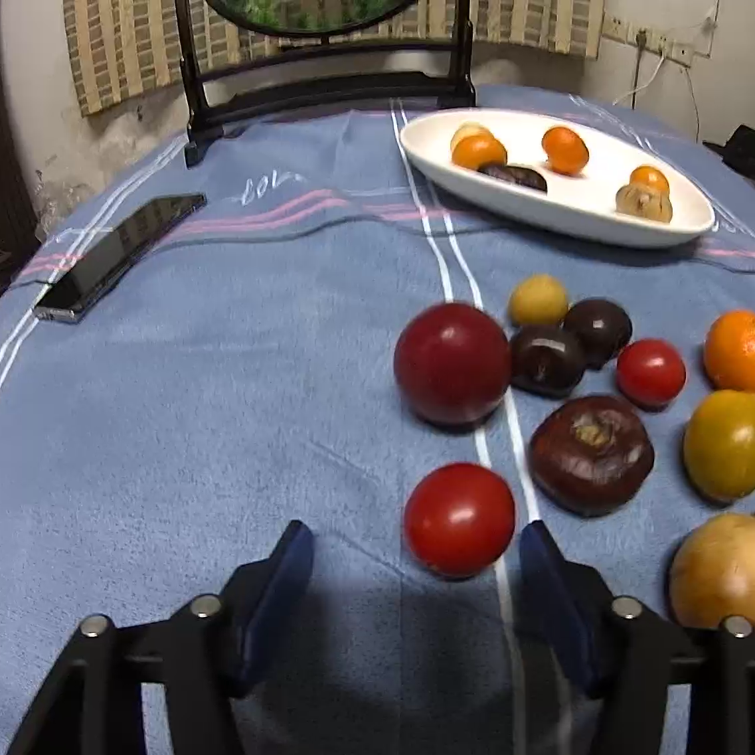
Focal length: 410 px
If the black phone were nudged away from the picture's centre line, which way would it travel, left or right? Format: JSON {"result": "left"}
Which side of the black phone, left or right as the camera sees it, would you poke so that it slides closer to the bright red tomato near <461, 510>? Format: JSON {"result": "left"}
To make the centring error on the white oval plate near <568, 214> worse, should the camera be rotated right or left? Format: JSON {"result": "left"}
